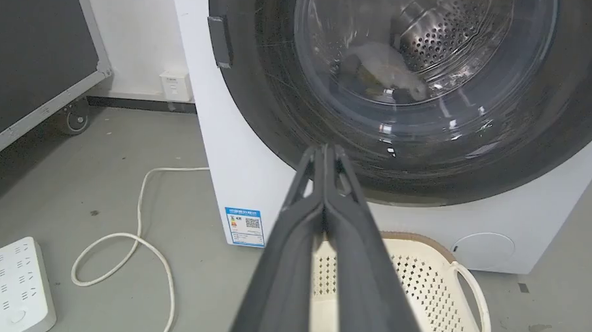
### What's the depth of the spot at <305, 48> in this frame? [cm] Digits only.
42

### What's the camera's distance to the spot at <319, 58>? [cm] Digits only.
43

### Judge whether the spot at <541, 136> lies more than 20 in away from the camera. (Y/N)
N

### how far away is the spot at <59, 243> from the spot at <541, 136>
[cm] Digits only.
96

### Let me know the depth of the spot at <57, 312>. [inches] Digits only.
26

